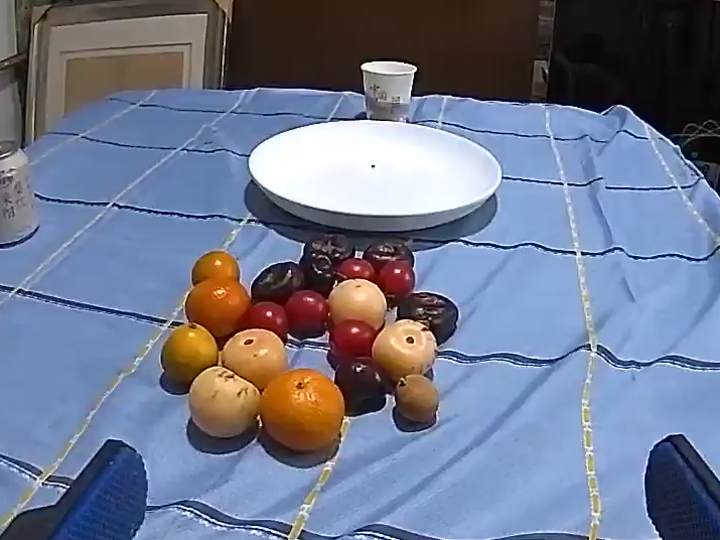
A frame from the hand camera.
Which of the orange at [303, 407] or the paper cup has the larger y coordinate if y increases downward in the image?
the orange

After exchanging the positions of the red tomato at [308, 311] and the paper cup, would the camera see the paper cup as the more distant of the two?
no

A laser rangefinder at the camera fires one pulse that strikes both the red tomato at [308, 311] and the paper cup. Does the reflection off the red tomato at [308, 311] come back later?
no

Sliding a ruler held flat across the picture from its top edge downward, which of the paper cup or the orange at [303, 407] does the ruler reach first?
the paper cup

